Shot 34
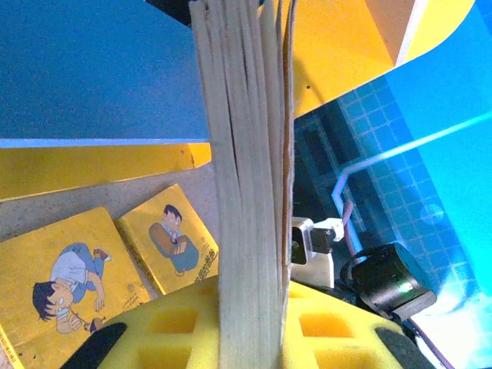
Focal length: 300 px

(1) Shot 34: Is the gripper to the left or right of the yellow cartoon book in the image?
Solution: right
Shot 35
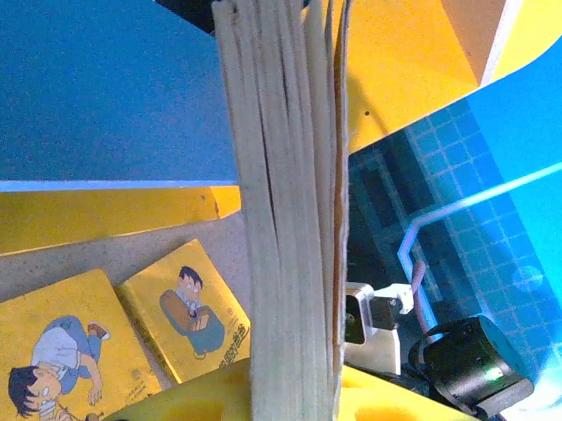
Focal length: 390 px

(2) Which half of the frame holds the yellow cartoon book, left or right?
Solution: left
